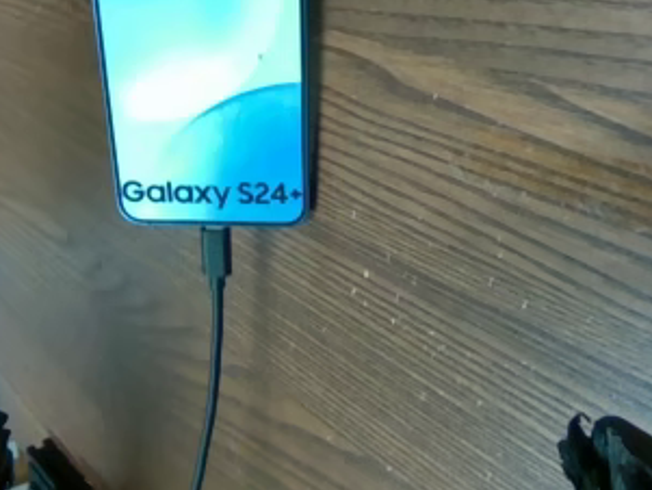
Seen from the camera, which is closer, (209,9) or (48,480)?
(209,9)

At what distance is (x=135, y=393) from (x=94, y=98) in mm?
180

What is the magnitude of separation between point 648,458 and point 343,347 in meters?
0.21

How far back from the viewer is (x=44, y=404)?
1.829 ft

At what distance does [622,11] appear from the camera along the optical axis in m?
0.18

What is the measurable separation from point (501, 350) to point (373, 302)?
2.12 inches

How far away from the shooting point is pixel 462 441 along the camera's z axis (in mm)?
254

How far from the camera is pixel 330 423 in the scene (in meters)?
0.30

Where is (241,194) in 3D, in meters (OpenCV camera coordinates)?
(-0.033, -0.020, 0.270)

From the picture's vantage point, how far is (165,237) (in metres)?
0.36

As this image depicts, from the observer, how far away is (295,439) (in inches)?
12.83

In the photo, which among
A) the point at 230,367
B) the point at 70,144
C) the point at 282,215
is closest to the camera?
the point at 282,215

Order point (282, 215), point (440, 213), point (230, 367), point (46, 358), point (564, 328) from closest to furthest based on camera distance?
point (564, 328) → point (440, 213) → point (282, 215) → point (230, 367) → point (46, 358)

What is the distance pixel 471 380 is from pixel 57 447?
0.42 m

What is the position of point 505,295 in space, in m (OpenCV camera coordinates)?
(0.056, 0.016, 0.224)

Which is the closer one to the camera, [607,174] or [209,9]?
[607,174]

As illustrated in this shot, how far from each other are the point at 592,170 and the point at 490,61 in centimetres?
4.3

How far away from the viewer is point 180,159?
0.863 feet

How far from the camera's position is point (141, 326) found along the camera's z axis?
0.41 metres

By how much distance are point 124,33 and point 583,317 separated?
0.17 m

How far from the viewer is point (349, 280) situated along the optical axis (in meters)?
0.27

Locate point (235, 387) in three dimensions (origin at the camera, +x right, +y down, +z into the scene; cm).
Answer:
(-4.5, 6.9, 35.1)

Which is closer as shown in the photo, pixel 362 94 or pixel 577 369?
pixel 577 369
